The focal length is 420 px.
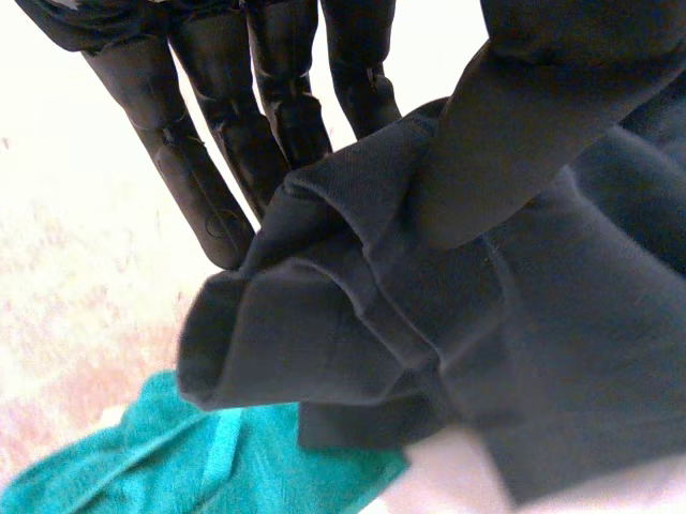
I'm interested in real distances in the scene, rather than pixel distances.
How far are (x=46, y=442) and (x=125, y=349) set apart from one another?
0.493 feet

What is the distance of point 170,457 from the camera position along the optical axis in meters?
0.325

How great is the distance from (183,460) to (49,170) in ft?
1.371

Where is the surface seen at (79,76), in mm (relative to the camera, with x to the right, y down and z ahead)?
(-334, -233, 528)

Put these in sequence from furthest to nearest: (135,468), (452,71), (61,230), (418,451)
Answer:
(452,71), (61,230), (135,468), (418,451)

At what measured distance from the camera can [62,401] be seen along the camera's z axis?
0.554m

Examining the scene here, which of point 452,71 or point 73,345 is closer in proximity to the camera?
point 73,345

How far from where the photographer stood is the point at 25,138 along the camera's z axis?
0.509 m

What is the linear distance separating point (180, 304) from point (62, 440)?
0.232 m

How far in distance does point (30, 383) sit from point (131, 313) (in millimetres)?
145

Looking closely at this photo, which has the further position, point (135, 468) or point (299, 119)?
point (135, 468)

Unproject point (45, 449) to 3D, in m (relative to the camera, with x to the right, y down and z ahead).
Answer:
(-0.394, 0.250, 0.551)

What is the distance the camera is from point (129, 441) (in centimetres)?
37.3

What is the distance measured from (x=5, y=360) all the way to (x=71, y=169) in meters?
0.253

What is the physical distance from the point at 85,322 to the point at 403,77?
633 mm

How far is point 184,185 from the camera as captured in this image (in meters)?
0.124

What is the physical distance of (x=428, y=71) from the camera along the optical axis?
76.1 cm

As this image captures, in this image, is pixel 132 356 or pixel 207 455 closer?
pixel 207 455

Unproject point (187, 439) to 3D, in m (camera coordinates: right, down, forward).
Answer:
(-0.124, 0.141, 0.329)

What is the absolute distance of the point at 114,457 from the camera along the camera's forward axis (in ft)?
1.150

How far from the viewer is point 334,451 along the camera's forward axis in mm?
286

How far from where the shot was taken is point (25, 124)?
0.508 meters

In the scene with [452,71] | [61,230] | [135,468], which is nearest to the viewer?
[135,468]
